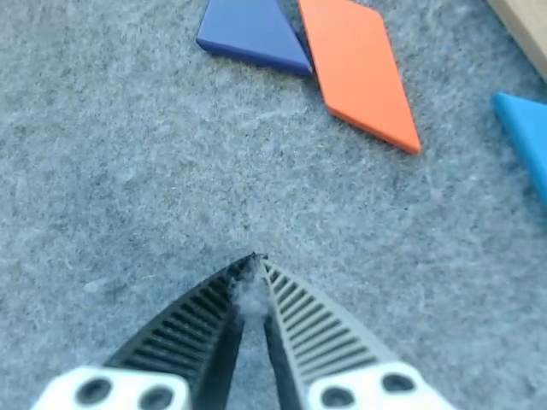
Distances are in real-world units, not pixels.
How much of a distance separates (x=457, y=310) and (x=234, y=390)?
8.2cm

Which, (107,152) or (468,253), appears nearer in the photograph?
(468,253)

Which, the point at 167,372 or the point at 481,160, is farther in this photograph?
the point at 481,160

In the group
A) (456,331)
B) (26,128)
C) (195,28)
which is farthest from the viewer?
(26,128)

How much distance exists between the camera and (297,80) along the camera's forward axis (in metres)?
0.143

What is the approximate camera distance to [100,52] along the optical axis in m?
0.169

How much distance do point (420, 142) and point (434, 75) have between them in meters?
0.023

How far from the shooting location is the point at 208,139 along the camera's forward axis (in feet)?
0.494

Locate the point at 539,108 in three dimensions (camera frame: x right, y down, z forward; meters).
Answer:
(0.078, -0.029, 0.112)

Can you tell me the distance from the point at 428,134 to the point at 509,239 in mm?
41

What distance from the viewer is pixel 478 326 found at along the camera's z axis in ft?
0.393

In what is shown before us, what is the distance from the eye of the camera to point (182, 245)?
0.150 m

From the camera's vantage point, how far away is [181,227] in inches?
5.95

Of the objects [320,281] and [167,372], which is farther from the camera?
[320,281]

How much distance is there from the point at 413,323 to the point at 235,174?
0.081 meters

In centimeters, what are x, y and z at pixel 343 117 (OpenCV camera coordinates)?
(2.4, -3.0, 13.0)

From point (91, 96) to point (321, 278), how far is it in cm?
12.5

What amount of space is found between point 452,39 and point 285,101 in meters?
0.059

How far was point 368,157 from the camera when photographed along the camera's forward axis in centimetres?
13.3

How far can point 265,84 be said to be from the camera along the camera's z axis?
0.479 feet

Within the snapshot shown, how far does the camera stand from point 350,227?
0.436 feet

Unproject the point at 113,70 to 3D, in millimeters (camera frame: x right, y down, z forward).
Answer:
(-68, -58, 166)

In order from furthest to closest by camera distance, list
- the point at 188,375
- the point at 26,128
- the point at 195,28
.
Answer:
the point at 26,128 > the point at 195,28 > the point at 188,375
